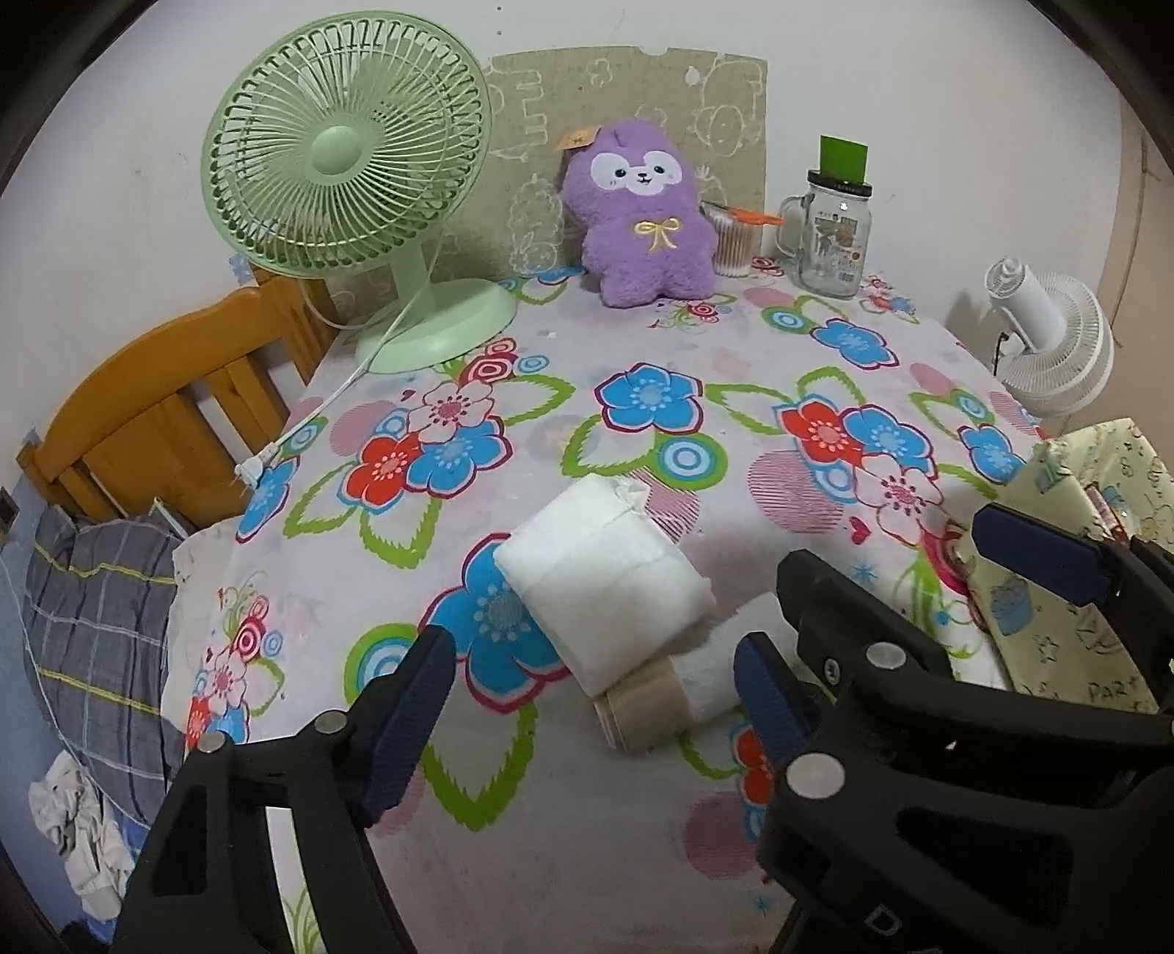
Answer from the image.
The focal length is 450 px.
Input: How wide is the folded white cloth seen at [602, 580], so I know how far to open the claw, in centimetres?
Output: Roughly 6.8cm.
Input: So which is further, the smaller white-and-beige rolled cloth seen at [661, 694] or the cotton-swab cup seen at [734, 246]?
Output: The cotton-swab cup.
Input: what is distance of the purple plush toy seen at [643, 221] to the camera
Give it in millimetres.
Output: Roughly 352mm.
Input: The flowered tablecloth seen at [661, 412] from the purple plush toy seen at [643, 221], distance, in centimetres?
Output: Roughly 20.9cm.
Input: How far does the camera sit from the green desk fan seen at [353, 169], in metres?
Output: Roughly 0.196m.
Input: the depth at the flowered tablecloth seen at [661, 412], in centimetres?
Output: Roughly 29.6cm.
